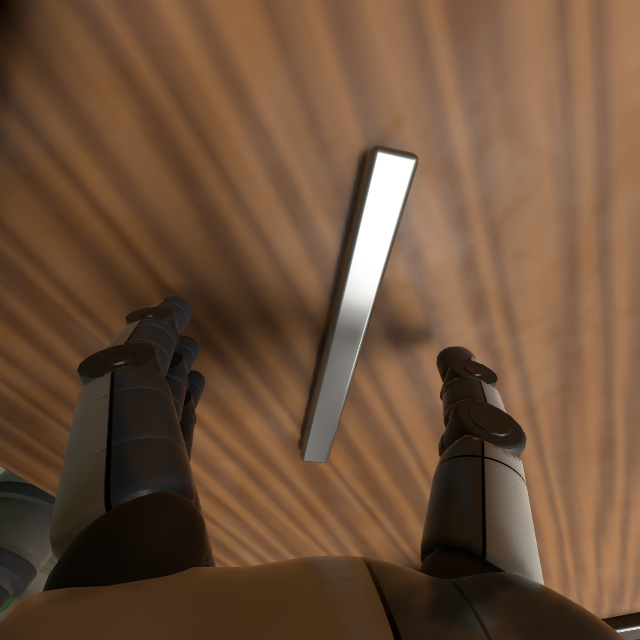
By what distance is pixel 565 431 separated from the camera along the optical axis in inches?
7.89

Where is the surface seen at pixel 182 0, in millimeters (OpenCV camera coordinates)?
(-55, -128, 95)

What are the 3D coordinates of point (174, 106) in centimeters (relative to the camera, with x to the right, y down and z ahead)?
(-6.7, -9.8, 10.9)

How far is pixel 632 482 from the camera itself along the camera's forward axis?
23.1 centimetres

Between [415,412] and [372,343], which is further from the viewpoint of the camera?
[415,412]

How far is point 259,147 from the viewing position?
0.115 m

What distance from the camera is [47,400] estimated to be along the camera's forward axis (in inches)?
7.07

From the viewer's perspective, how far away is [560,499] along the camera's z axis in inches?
9.52

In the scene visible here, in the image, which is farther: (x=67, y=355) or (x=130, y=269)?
(x=67, y=355)

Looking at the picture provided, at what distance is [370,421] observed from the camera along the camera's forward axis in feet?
0.633

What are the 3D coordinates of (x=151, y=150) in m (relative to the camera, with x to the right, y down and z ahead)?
(-0.082, -0.082, 0.115)

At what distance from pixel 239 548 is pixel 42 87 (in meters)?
0.406

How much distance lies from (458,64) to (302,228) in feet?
0.318

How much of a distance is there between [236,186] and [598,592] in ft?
2.198

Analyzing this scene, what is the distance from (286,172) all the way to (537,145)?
0.124 m

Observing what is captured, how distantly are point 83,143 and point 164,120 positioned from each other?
4.2 centimetres

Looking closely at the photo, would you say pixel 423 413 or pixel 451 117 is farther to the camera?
pixel 423 413

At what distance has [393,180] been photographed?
0.366 ft

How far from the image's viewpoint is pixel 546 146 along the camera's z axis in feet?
0.383

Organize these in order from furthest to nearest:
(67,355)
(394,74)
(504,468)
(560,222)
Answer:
(67,355)
(560,222)
(394,74)
(504,468)

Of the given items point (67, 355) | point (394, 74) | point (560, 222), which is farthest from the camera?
point (67, 355)

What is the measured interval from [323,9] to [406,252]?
4.24 inches

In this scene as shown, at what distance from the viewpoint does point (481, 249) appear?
0.449 feet
